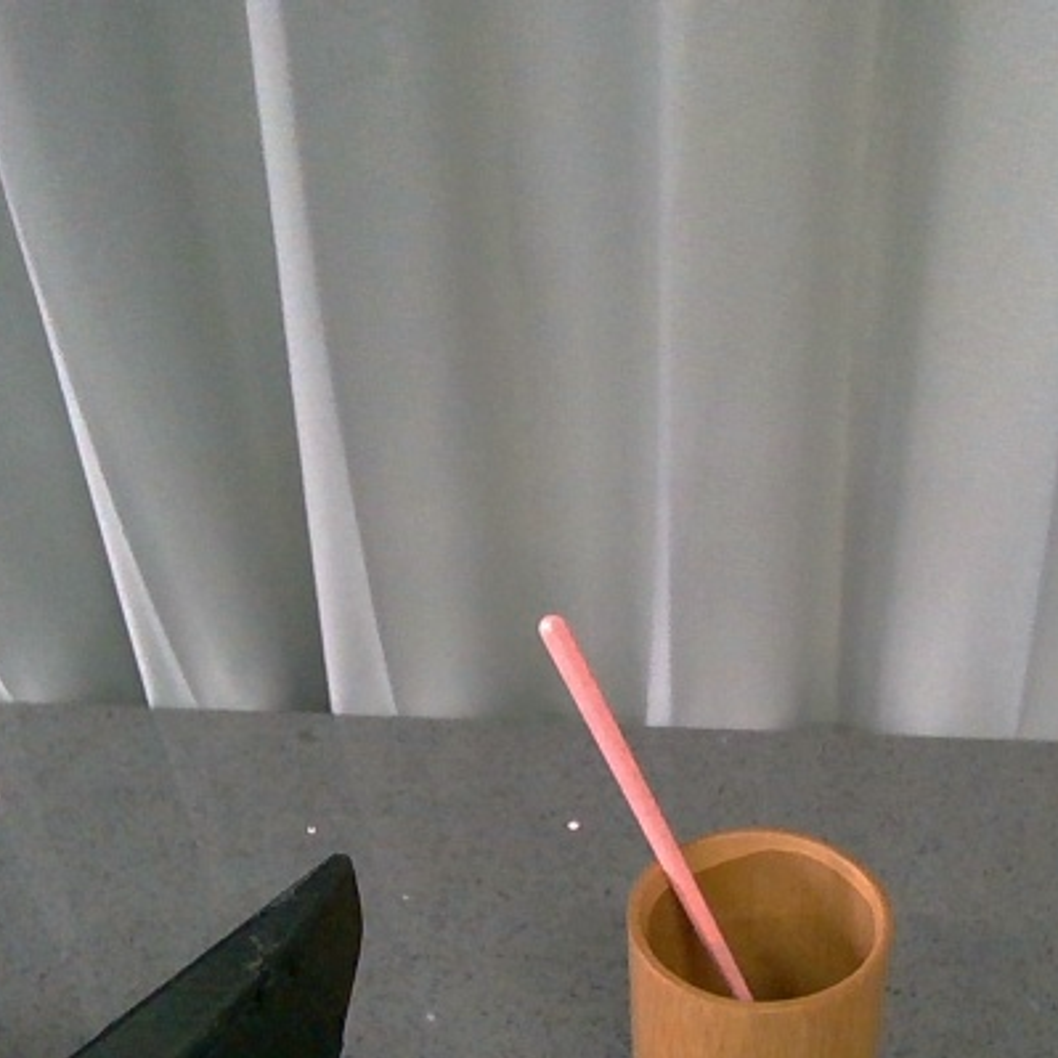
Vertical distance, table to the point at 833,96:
346 mm
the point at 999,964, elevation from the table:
0 mm
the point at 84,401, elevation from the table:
208 mm
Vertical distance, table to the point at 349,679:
27 mm
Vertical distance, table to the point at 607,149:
324 mm
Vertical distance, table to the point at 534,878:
0 mm
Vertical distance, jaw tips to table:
294 mm
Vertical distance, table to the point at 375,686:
23 mm
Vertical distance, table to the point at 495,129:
333 mm
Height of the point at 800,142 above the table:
327 mm
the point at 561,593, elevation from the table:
77 mm
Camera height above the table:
363 mm
